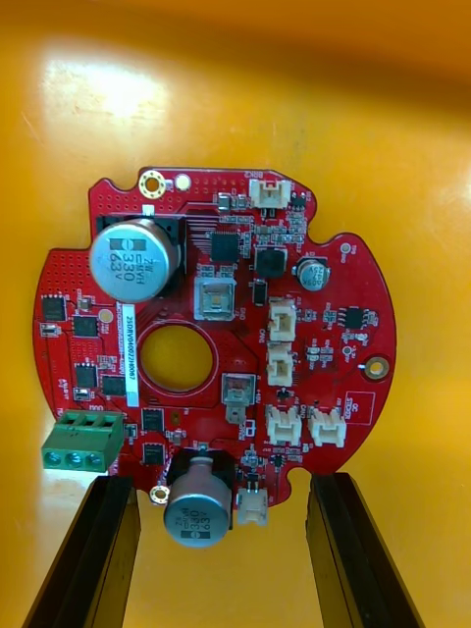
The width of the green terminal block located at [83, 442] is 1.8 cm.
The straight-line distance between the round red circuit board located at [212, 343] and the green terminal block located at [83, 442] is 3.9 cm.
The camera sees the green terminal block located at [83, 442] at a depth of 9.2 cm.
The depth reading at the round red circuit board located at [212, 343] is 9.5 cm.
